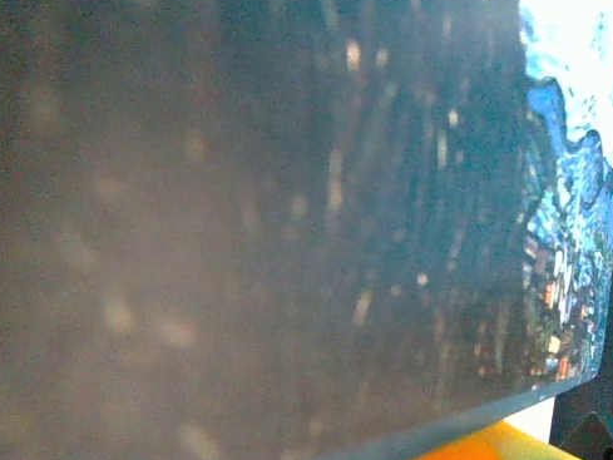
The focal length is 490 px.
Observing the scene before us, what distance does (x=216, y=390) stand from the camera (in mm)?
42

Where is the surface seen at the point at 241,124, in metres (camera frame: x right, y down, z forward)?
(-0.006, -0.009, 0.043)

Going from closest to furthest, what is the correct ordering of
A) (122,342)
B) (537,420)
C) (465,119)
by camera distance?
(122,342) → (465,119) → (537,420)

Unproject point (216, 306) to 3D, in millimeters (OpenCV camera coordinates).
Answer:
(-8, 6, 42)

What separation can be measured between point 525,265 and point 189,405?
0.184 feet

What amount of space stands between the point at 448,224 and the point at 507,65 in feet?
0.08

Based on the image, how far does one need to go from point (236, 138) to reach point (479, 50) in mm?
36

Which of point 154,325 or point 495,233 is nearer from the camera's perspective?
point 154,325

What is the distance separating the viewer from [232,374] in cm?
4.3

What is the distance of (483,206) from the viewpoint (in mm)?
64

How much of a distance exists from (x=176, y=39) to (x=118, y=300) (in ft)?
0.07

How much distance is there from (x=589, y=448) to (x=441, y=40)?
0.14 m

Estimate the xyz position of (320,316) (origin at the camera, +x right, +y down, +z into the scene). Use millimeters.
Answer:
(1, 9, 48)

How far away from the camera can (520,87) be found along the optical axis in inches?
2.65

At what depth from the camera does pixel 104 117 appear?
0.125ft

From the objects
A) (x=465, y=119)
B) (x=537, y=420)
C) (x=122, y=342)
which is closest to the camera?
(x=122, y=342)

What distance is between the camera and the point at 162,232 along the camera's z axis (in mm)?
40

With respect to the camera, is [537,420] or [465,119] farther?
[537,420]

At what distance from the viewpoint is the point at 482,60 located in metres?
0.06

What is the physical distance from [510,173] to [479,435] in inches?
1.46

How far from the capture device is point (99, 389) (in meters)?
0.04

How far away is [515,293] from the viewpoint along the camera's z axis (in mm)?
73

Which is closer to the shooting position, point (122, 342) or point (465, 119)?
point (122, 342)
